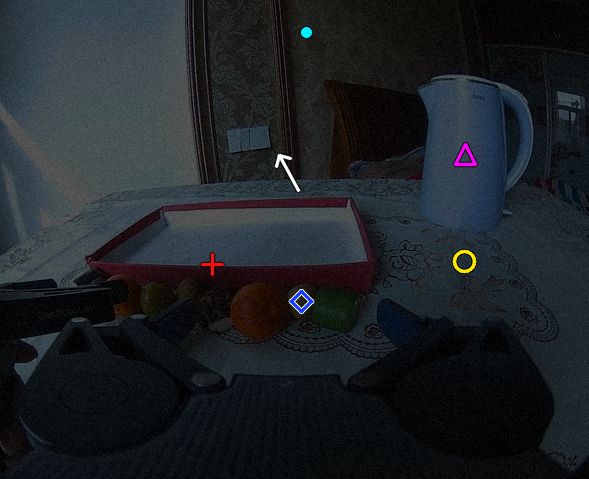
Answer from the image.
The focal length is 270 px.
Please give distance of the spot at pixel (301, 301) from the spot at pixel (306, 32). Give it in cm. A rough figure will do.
From the spot at pixel (301, 301) to the spot at pixel (306, 32) it is 129cm.
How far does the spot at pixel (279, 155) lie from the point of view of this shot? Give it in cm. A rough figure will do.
The spot at pixel (279, 155) is at a depth of 110cm.
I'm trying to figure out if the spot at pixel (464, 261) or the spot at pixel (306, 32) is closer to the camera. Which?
The nearer to the camera, of the spot at pixel (464, 261) and the spot at pixel (306, 32), is the spot at pixel (464, 261).
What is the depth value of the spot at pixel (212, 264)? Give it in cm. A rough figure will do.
The spot at pixel (212, 264) sits 31cm from the camera.
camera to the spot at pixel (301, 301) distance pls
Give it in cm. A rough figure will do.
Looking through the camera, the spot at pixel (301, 301) is about 20cm away.
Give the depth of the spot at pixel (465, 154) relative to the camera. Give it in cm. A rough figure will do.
The spot at pixel (465, 154) sits 32cm from the camera.
